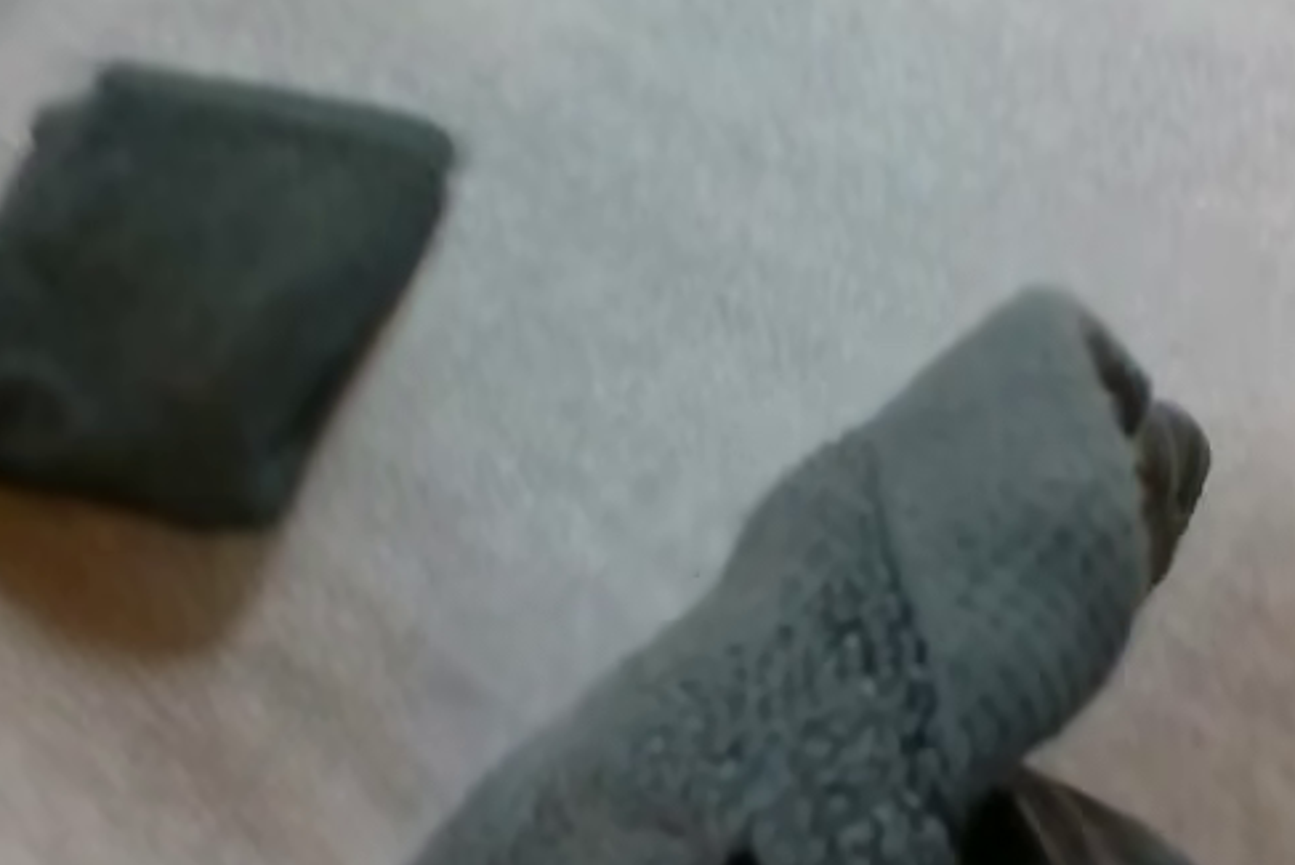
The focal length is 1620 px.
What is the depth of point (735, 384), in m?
0.48
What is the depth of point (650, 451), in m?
0.47
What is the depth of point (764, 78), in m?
0.52
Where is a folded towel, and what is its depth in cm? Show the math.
Location: (187, 326)
Opposite edges: (122, 500), (230, 80)
Apparent size = √((230 - 122)² + (500 - 80)²) = 434 px
Physical size ≈ 13.8 cm
Depth = focal length · physical size / apparent size = 1620 · 13.8 / 434 = 51.5 cm
